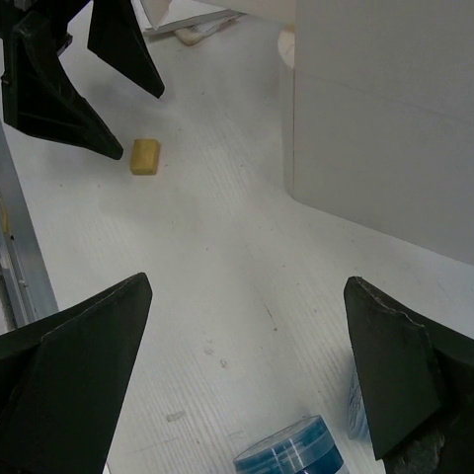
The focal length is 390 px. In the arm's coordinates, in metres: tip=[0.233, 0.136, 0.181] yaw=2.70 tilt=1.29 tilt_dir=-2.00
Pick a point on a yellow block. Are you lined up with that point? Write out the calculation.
Yellow block: pixel (145, 155)
Spot straight below the gripper: (264, 346)
Gap right in the picture ≈ -0.112 m
Gap up in the picture ≈ 0.171 m
Picture right, in the arm's axes = (cos(yaw), sin(yaw)) = (cos(2.70), sin(2.70)) = (-0.904, 0.427)
Picture up, in the arm's axes = (-sin(yaw), cos(yaw)) = (-0.427, -0.904)
Move = gap right × picture right + gap up × picture up = -0.112 × (-0.904, 0.427) + 0.171 × (-0.427, -0.904) = (0.028, -0.202) m
Target = tip + move = (0.233, 0.136) + (0.028, -0.202) = (0.261, -0.066) m
Length of the move = √(0.028² + (-0.202)²) = 0.204 m
Lined up (within 0.02 m)? 0.204 ≥ 0.02, so no
